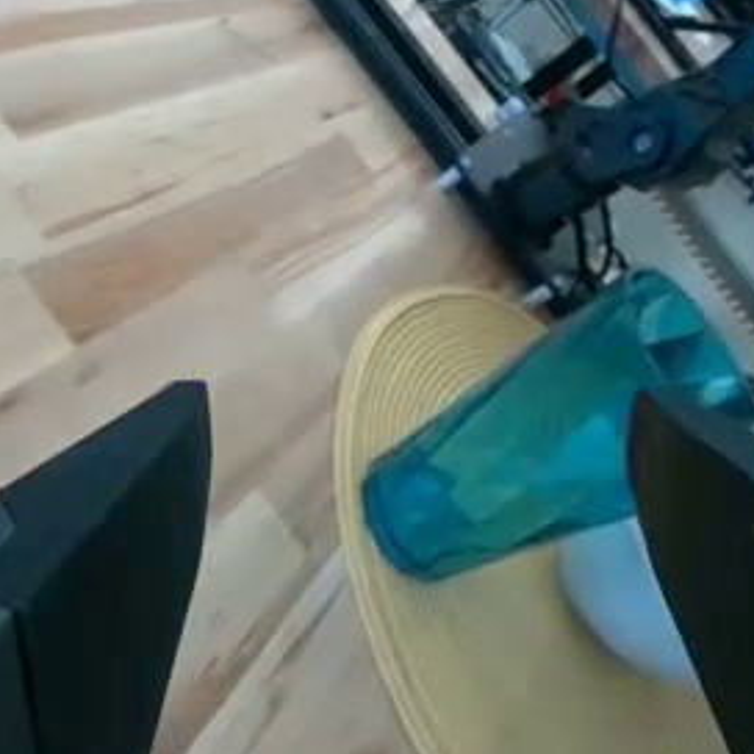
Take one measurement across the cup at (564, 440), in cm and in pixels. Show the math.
Actual span ≈ 17.5 cm
Opposite edges: (396, 567), (711, 331)
Span in the image = √((711 − 396)² + (567 − 331)²) = 394 px
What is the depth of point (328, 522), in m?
0.40
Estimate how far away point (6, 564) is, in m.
0.06
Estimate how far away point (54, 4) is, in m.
0.46
